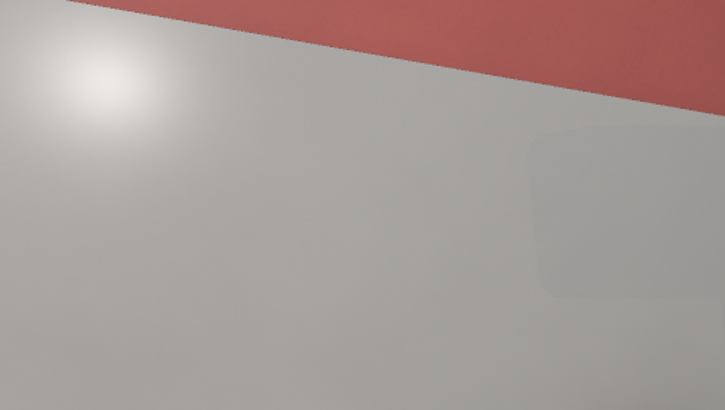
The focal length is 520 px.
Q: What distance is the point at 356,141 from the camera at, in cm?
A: It's 12.4cm away.
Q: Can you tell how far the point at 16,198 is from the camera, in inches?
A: Roughly 5.3in from the viewpoint.
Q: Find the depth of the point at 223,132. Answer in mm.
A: Maybe 125mm.
